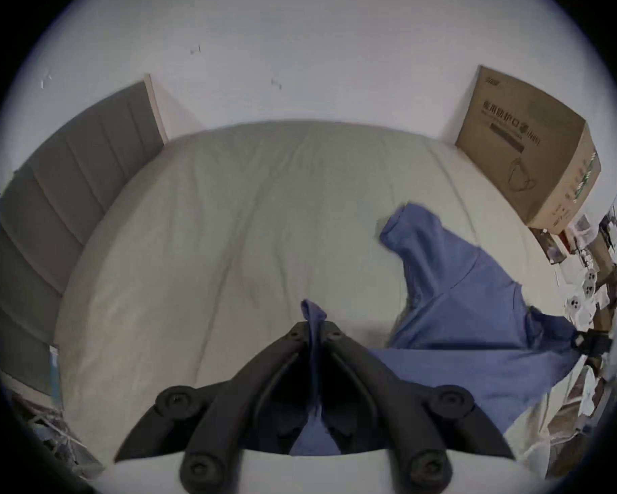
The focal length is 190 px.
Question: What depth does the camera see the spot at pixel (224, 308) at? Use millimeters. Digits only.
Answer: 249

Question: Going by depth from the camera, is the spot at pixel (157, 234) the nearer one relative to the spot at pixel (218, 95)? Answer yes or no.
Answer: Yes

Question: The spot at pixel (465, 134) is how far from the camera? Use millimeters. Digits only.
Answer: 650

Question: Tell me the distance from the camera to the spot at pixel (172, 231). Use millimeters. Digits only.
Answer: 335

